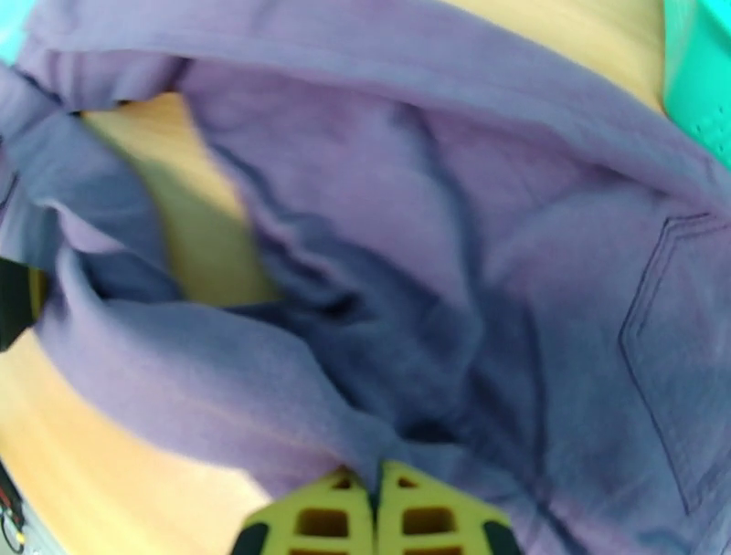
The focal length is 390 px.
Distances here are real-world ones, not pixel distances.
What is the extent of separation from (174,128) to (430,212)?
159 mm

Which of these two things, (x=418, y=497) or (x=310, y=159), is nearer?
(x=418, y=497)

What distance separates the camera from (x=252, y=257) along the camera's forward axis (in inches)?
6.63

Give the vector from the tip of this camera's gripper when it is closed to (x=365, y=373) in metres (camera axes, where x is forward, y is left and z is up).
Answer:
(0.049, 0.006, 0.017)

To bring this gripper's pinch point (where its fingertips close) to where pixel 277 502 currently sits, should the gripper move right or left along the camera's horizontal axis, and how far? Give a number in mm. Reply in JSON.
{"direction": "left", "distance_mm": 22}

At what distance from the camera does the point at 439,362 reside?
13.8 cm

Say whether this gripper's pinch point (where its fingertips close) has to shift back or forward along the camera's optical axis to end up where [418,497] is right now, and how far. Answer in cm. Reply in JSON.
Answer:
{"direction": "back", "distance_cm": 1.9}

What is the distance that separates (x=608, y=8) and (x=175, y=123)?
0.29 m

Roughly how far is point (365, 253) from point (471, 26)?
120mm

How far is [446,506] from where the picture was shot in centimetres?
6.8

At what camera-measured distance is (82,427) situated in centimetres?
17.5

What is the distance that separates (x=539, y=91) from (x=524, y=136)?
0.078ft

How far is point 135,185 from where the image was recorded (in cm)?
17.9

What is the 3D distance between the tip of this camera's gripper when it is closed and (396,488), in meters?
0.02

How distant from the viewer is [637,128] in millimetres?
131

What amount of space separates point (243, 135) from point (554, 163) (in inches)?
5.83

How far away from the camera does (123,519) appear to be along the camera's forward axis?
0.16 m

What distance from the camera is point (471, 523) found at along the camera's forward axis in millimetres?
60

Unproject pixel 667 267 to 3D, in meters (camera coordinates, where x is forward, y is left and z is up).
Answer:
(0.138, -0.136, 0.009)

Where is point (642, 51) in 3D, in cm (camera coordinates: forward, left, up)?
(15.5, -16.9, 14.9)

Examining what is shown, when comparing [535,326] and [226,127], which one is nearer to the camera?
[535,326]

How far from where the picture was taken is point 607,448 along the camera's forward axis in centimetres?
12.9

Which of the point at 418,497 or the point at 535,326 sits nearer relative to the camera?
the point at 418,497

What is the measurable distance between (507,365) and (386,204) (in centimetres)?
7.9

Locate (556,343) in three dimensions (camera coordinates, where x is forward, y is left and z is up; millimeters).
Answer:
(141, -73, -23)

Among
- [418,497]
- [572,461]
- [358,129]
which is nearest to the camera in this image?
[418,497]

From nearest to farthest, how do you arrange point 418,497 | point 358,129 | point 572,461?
point 418,497 → point 572,461 → point 358,129
